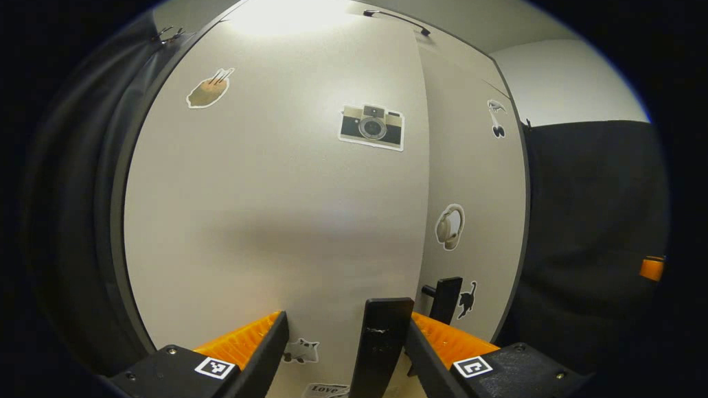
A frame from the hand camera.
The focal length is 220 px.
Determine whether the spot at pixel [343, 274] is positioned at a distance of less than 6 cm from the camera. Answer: No
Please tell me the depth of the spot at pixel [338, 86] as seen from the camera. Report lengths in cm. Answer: 14.9 cm
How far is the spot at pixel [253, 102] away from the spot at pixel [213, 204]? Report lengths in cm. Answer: 8.6 cm
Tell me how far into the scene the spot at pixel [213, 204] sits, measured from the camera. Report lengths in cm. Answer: 12.1 cm
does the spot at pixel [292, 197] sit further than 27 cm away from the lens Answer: No
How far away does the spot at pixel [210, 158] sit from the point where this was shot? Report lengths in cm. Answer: 12.3 cm
